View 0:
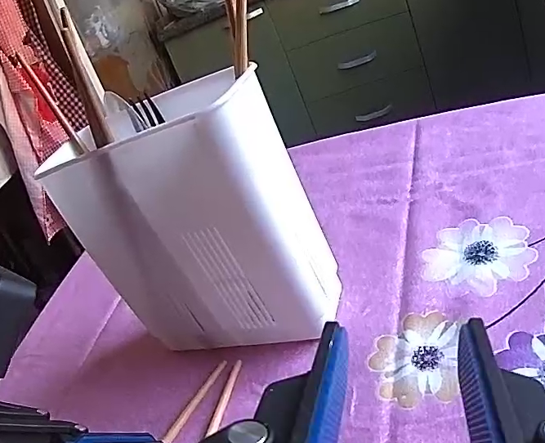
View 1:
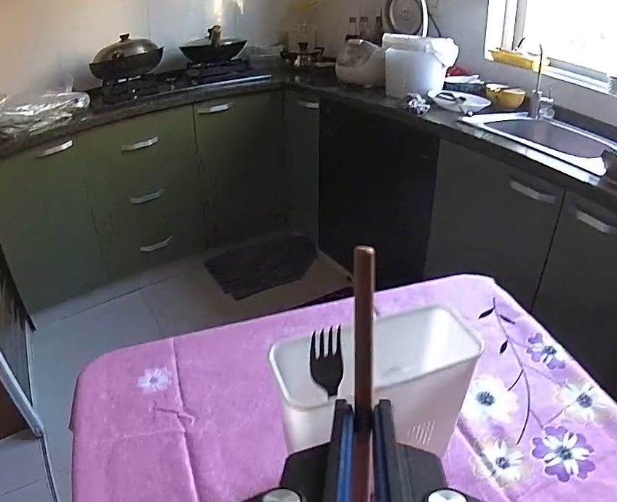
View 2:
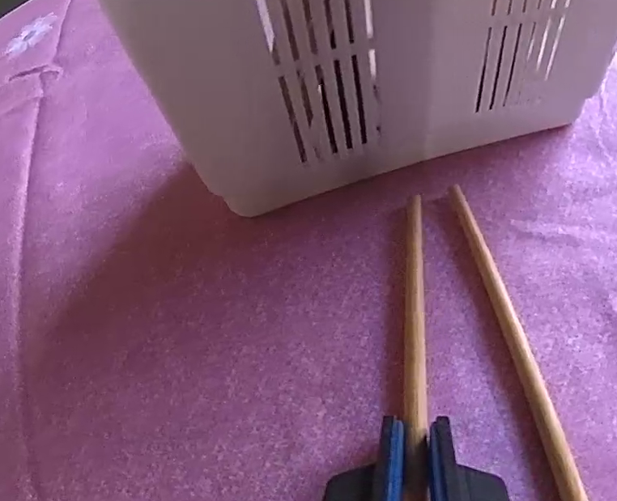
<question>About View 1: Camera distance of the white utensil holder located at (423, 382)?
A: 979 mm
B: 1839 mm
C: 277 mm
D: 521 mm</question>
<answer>C</answer>
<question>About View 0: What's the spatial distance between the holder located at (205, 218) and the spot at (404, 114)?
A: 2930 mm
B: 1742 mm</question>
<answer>B</answer>
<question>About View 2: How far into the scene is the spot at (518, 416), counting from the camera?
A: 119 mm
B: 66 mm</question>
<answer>A</answer>
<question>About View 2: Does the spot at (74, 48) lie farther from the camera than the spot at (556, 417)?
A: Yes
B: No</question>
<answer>A</answer>
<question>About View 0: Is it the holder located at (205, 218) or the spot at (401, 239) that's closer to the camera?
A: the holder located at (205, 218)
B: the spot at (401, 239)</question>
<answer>A</answer>
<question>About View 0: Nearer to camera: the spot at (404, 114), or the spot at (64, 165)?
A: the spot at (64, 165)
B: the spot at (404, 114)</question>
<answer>A</answer>
